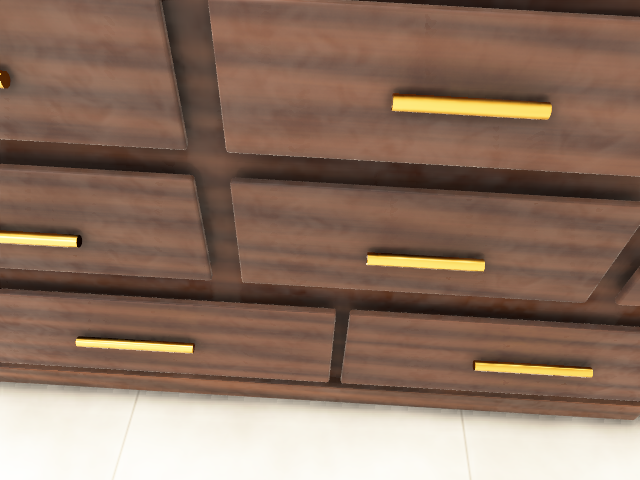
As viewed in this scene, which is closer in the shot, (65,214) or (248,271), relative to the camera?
(65,214)

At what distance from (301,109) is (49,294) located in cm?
49.4

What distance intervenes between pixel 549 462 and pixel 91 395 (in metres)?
0.828

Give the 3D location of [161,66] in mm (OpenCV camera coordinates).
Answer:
(-142, -155, 472)

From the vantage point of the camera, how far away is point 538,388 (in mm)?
886

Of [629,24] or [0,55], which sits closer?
[629,24]

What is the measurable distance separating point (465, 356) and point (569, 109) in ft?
1.476

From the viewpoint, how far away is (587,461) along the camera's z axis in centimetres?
92.3

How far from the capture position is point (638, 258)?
2.206 feet

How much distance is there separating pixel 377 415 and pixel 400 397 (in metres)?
0.057

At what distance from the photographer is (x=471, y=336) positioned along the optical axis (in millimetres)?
777

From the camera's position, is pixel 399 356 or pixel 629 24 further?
pixel 399 356

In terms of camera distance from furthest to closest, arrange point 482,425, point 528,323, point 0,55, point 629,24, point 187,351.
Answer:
1. point 482,425
2. point 187,351
3. point 528,323
4. point 0,55
5. point 629,24

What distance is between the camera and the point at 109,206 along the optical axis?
60.9cm

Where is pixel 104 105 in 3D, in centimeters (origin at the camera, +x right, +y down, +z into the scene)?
(-20.6, -12.9, 50.6)

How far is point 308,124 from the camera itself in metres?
0.511

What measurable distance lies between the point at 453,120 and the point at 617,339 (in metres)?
0.478

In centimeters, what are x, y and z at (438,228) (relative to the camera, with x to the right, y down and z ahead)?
(13.7, -1.3, 61.0)

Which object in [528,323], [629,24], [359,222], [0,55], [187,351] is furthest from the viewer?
[187,351]

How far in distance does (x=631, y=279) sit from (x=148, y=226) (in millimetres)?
606

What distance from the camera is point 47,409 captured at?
0.951 m

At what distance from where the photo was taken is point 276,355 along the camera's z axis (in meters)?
0.845

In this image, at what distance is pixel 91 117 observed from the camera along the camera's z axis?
0.517 meters
